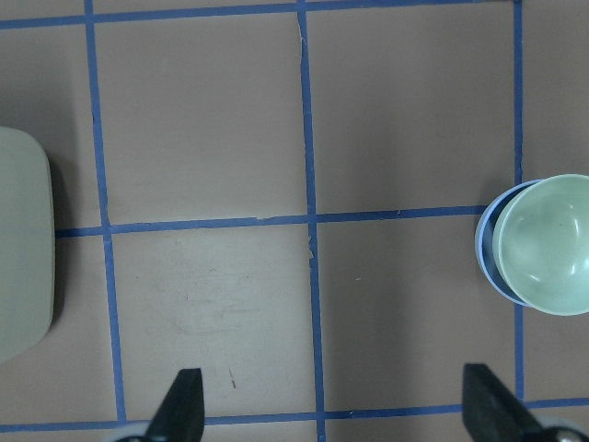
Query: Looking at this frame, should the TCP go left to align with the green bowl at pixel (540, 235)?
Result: No
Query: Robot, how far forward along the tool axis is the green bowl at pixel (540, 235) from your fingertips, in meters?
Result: 0.331 m ahead.
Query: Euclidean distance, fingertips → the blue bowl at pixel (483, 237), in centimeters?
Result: Estimated at 35.4 cm.
